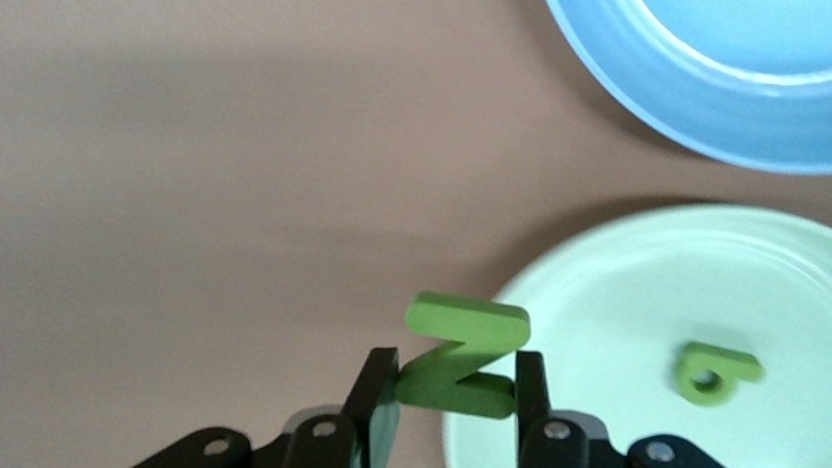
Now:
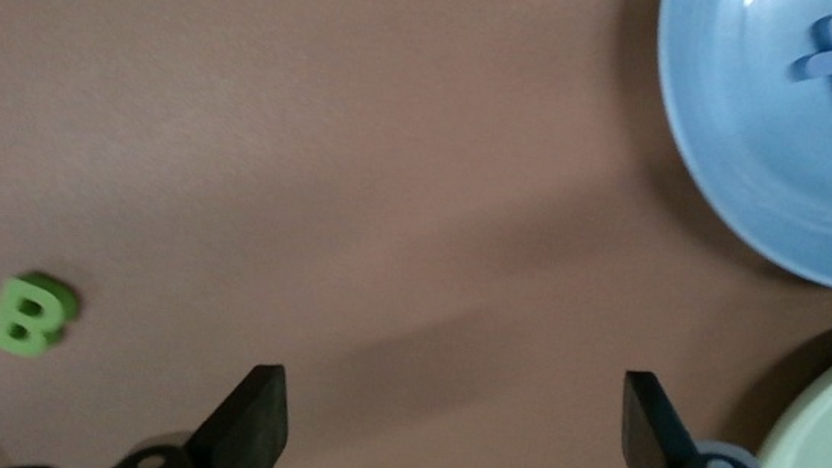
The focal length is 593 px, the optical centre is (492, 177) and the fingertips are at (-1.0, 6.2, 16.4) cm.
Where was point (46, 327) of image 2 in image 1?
out of view
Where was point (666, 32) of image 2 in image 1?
out of view
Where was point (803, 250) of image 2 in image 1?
[644, 89]
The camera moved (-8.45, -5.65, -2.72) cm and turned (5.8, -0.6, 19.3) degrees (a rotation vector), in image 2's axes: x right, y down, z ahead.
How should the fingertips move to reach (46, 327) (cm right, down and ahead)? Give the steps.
Match in image 1: out of view, so can't triangulate
Estimated depth ≈ 23.6 cm
Right of the camera ≈ -18.0 cm
Down from the camera ≈ 6.1 cm
Offset = (right, down, depth) - fingertips = (-18.0, 6.1, 23.6) - (-1.0, 6.2, 16.4) = (-17.0, -0.1, 7.2) cm
Between the fingers? no
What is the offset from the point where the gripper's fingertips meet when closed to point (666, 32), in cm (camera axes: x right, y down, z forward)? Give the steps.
Match in image 1: out of view, so can't triangulate
Estimated depth ≈ 20.6 cm
Right of the camera = (x - centre x) * depth / focal length = (666 - 492) * 20.6 / 593 = 6.0 cm
Down from the camera = (y - centre y) * depth / focal length = (32 - 177) * 20.6 / 593 = -5.0 cm
Offset = (right, down, depth) - fingertips = (6.0, -5.0, 20.6) - (-1.0, 6.2, 16.4) = (7.0, -11.2, 4.2) cm
Between the fingers? no
